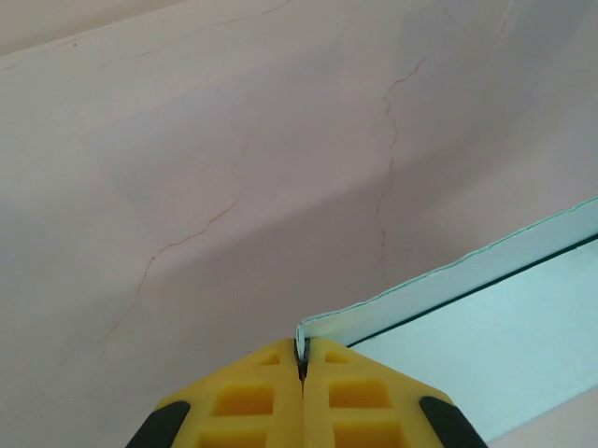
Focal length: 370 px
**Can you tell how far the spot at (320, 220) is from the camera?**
0.260 m.

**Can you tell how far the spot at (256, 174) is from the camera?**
0.282 m.

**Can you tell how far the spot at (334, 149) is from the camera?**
0.293 m.

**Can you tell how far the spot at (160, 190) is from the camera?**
0.276 m.

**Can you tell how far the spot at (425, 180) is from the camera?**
0.275 m.

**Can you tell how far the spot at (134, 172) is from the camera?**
0.286 m.

